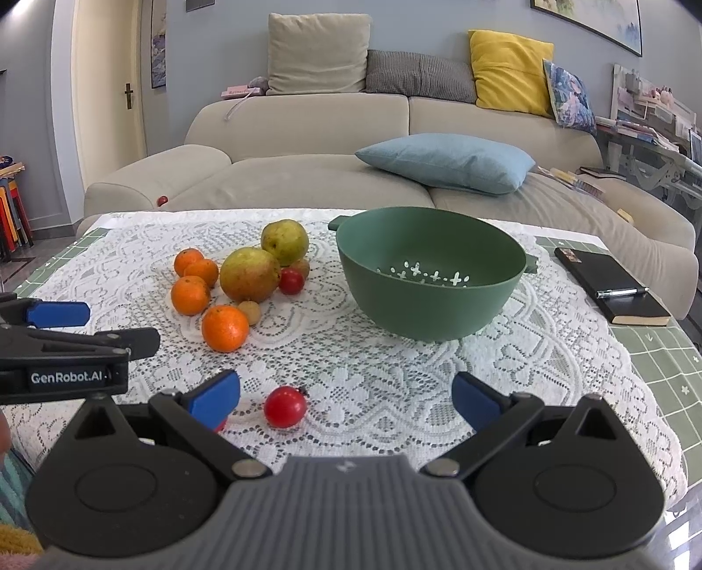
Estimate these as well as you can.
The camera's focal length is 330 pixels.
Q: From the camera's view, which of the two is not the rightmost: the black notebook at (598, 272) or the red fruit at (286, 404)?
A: The red fruit
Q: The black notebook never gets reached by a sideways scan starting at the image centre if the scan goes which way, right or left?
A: Left
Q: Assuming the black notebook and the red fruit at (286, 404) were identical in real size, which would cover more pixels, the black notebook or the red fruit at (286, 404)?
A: The red fruit
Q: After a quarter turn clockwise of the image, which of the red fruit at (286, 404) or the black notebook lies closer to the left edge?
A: The red fruit
